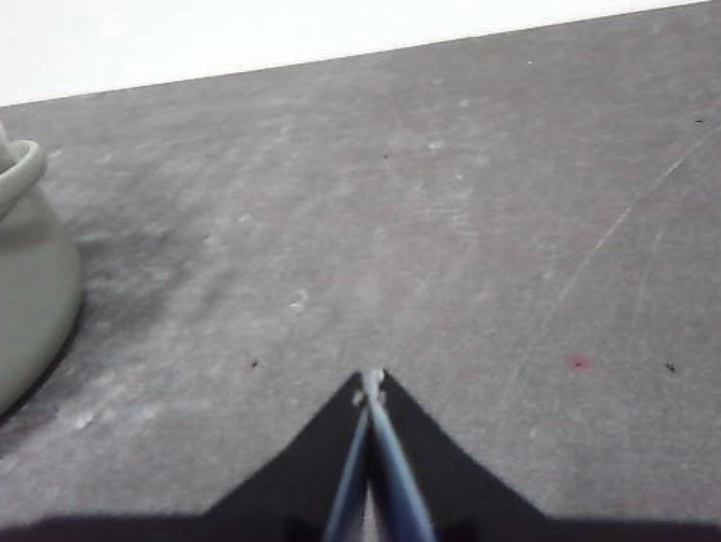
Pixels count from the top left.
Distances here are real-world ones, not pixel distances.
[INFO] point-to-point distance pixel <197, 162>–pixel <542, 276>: 35.3 cm
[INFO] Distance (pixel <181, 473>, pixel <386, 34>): 59.6 cm
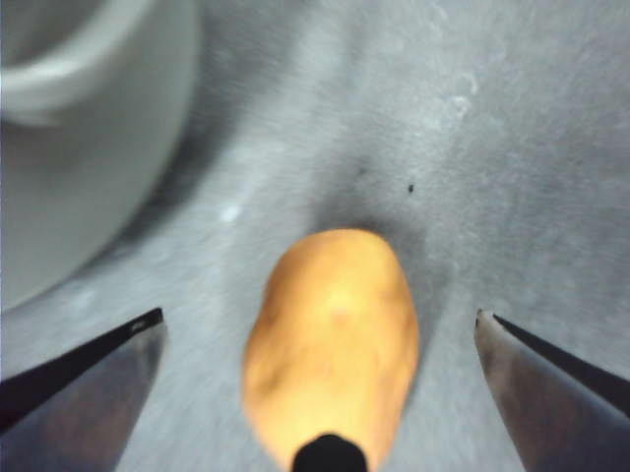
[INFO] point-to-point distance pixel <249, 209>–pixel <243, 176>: 1.7 cm
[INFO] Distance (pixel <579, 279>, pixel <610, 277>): 1.3 cm
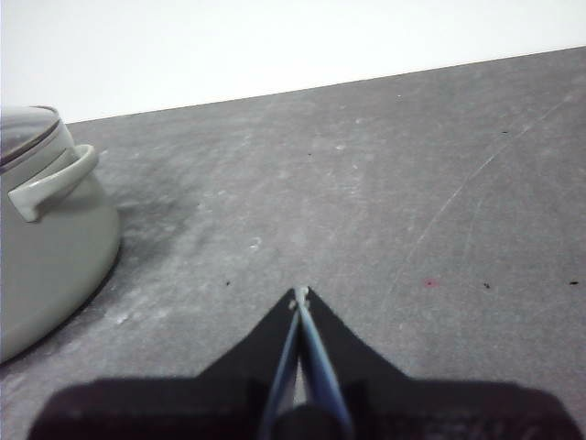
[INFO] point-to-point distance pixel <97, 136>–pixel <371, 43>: 52.3 cm
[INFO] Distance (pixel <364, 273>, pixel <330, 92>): 48.0 cm
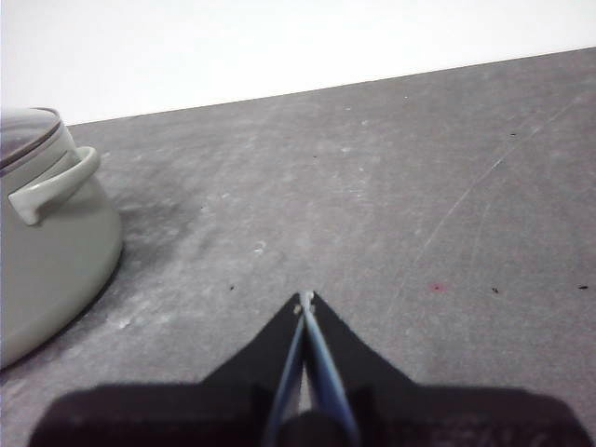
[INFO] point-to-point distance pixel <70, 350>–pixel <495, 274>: 31.7 cm
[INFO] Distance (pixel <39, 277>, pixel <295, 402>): 26.0 cm
